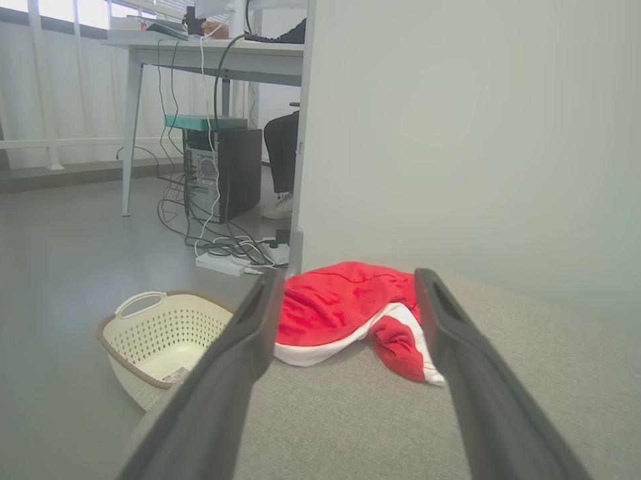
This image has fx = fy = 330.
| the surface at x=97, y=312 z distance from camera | 39 inches |
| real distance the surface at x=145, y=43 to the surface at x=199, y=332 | 41 inches |
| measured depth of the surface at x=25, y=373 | 30 inches |
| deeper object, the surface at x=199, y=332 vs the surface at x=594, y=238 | the surface at x=199, y=332 |
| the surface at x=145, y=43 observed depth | 48 inches |
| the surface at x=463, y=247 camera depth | 32 inches |
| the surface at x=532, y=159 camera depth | 27 inches |
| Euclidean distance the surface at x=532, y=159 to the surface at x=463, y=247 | 10 inches |
